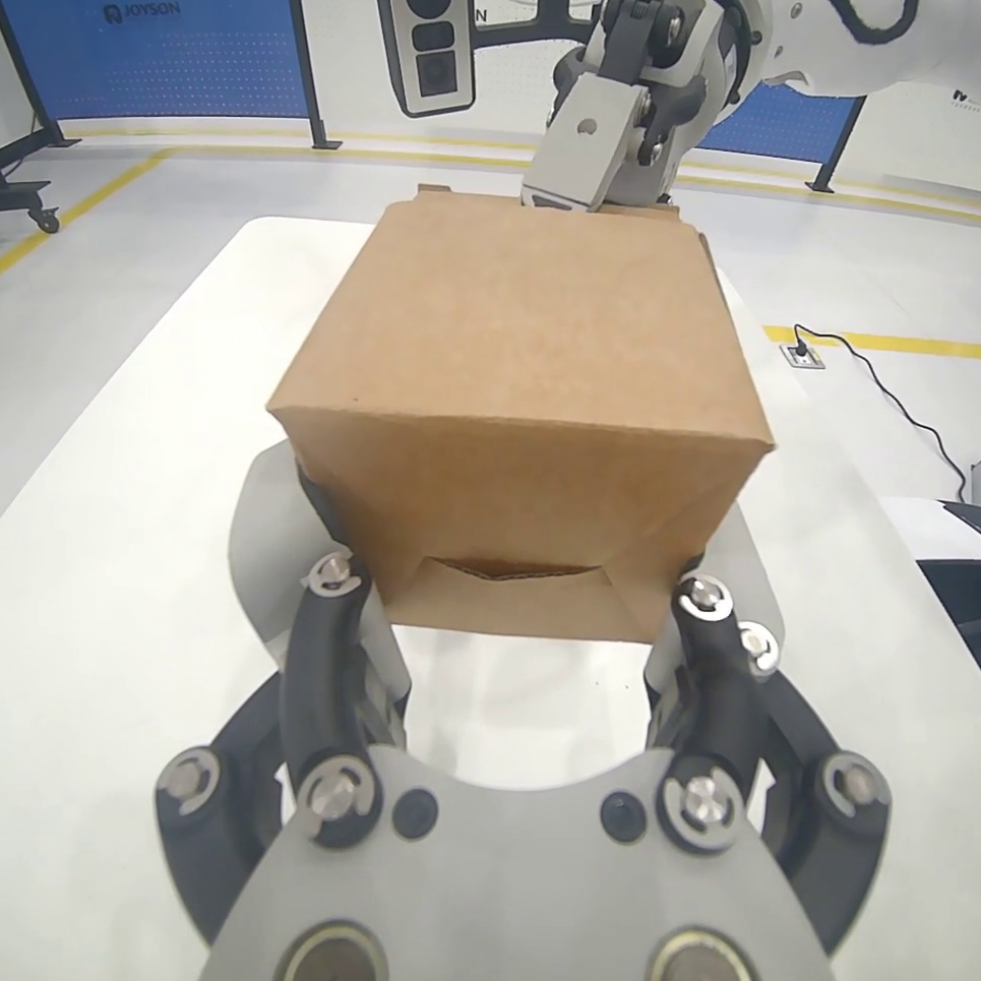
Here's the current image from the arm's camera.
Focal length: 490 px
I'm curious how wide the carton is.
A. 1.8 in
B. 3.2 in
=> B. 3.2 in
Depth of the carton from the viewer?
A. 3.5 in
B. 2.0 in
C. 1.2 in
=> A. 3.5 in
